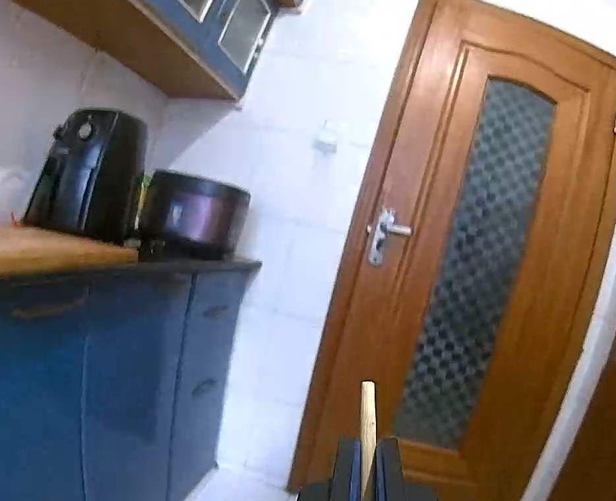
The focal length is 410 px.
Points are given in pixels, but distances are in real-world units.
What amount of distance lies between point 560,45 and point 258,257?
1354mm

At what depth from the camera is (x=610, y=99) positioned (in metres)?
1.136

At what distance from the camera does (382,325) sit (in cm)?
125.5

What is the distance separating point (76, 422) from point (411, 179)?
111.0 centimetres

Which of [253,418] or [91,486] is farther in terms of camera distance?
[253,418]

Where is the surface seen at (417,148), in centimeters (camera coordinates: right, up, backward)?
(33.7, 33.9, -125.3)

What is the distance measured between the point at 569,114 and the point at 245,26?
111.9cm

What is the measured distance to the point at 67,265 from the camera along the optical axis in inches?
20.10

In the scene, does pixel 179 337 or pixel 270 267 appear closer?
pixel 179 337

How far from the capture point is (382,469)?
0.093 meters

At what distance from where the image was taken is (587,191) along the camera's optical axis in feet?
3.765

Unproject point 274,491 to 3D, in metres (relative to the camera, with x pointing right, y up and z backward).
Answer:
(-0.147, -0.857, -1.292)

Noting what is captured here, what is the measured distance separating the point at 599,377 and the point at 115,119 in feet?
4.970

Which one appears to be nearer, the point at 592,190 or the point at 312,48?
the point at 592,190

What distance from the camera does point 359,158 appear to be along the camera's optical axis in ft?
4.292

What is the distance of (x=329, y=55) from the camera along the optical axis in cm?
134.2

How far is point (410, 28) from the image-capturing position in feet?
4.181
